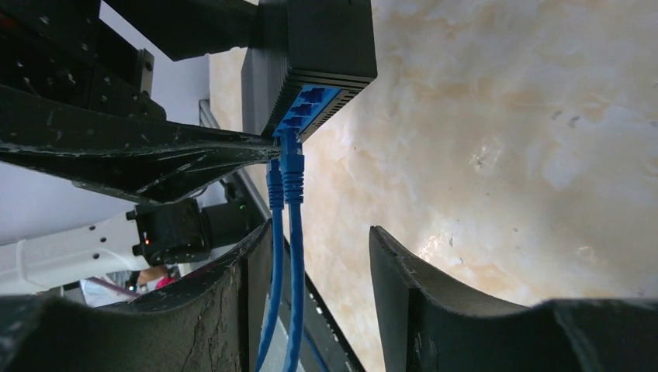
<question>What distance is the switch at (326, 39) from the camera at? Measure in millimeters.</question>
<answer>100 millimeters.</answer>
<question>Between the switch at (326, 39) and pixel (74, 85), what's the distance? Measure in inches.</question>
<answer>The distance is about 5.3 inches.</answer>
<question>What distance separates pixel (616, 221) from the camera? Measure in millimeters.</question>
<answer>Depth: 123 millimeters.</answer>
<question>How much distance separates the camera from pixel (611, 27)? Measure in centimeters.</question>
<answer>I'd estimate 11.5 centimeters.</answer>
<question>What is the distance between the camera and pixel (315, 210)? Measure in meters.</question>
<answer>The camera is 0.332 meters from pixel (315, 210).</answer>
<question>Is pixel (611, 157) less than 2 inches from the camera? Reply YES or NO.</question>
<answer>NO</answer>
